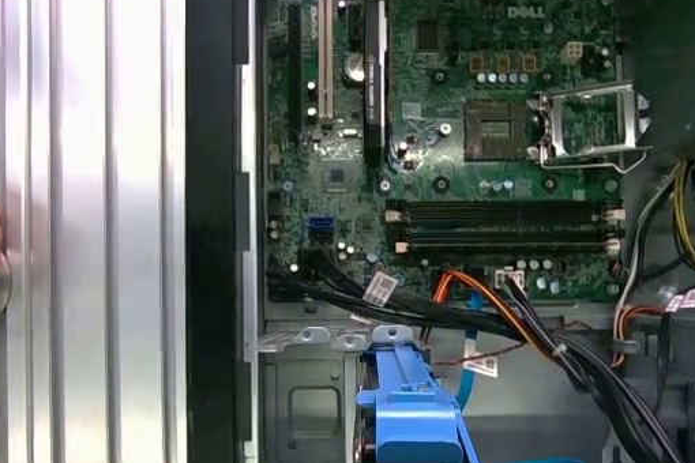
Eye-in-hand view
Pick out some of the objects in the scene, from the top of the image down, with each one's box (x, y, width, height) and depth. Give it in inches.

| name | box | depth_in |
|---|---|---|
| black RAM module | [286, 4, 18, 140] | 14.5 |
| metal CPU socket bracket | [529, 82, 122, 91] | 14.6 |
| silver metal bracket | [258, 325, 156, 29] | 9.0 |

